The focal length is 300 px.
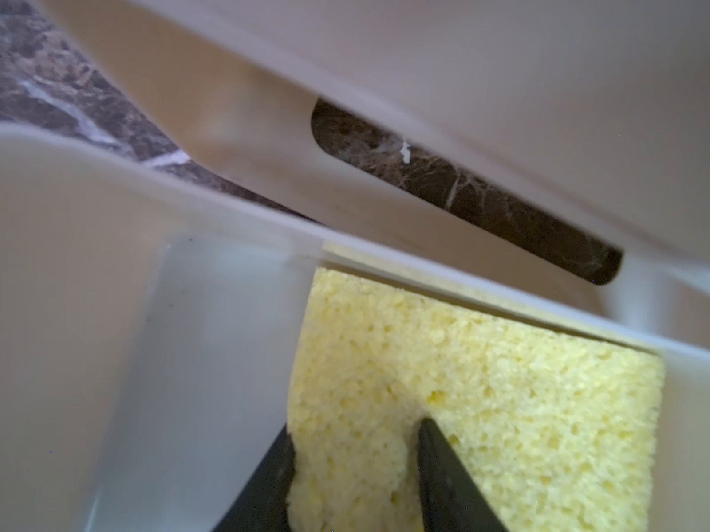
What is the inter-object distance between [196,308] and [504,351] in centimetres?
9.7

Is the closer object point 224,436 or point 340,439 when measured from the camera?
point 340,439

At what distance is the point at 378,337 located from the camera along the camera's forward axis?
8.2 centimetres

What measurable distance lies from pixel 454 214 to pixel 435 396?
6.1cm

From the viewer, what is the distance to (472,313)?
3.38 inches

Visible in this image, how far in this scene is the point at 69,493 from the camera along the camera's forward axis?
0.307 feet

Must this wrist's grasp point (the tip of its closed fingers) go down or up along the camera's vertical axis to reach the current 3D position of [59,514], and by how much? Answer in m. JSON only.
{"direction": "down", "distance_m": 0.021}

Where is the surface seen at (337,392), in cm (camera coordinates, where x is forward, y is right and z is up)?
(7.8, -0.5, -3.1)

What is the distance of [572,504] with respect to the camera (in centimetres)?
8.5

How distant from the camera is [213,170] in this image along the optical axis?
4.00 inches

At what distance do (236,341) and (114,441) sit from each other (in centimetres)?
4.7

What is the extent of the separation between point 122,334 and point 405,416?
0.092m

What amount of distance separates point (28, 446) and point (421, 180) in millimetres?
150

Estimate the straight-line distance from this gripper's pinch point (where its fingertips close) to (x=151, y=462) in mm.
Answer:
67

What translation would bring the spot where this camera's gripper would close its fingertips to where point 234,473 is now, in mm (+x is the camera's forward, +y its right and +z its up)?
(2, -41, -13)

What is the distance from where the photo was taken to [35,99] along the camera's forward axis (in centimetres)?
10.0

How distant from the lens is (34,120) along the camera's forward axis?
0.100 metres

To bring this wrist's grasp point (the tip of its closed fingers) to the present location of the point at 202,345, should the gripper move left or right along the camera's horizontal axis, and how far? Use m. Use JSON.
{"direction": "left", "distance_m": 0.052}

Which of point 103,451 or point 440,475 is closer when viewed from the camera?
point 440,475

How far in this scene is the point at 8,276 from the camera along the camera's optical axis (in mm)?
95

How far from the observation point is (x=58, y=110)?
0.330 feet

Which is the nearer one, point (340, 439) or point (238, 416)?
point (340, 439)

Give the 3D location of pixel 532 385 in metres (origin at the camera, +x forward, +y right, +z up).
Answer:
(0.086, 0.052, -0.033)

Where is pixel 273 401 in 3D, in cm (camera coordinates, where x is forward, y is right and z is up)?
(9.9, -2.7, -4.2)
